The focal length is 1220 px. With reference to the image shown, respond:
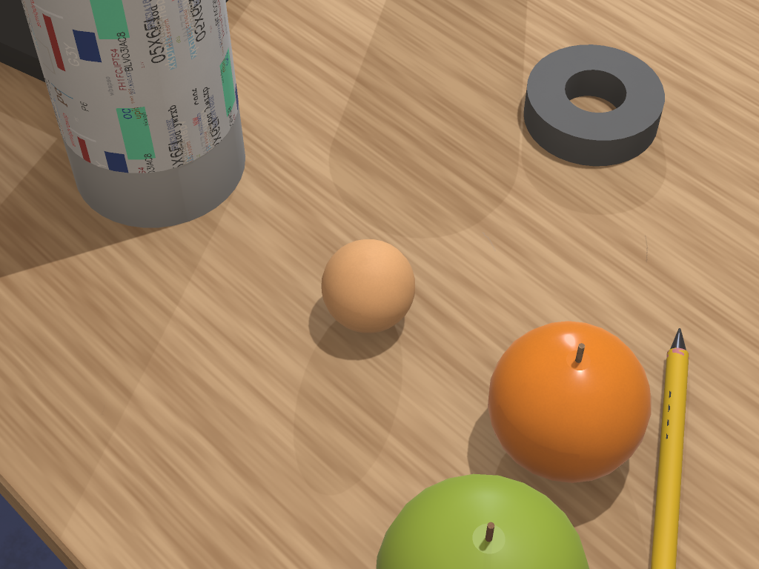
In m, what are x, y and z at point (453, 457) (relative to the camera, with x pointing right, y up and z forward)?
(0.032, -0.075, 0.524)

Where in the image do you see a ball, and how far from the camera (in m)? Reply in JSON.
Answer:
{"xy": [368, 286], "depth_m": 0.532}

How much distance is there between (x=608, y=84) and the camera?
64.7 centimetres

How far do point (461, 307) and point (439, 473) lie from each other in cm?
8.8

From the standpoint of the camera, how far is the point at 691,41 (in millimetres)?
684

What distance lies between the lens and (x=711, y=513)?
50.8cm

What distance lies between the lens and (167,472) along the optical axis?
520 mm

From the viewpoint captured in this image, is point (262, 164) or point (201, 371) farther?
point (262, 164)

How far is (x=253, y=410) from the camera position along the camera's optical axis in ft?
1.765

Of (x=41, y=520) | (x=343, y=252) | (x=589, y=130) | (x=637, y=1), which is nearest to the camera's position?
(x=41, y=520)

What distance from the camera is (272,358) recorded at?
1.820ft

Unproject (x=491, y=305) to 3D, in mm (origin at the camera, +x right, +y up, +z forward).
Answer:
(53, -10, 573)

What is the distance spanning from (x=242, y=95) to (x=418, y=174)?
111 millimetres

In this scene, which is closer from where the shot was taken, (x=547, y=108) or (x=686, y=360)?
(x=686, y=360)

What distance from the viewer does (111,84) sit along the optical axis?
1.722 feet

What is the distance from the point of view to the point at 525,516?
1.407 feet

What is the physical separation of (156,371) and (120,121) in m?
0.113

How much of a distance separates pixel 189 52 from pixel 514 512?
0.243 meters
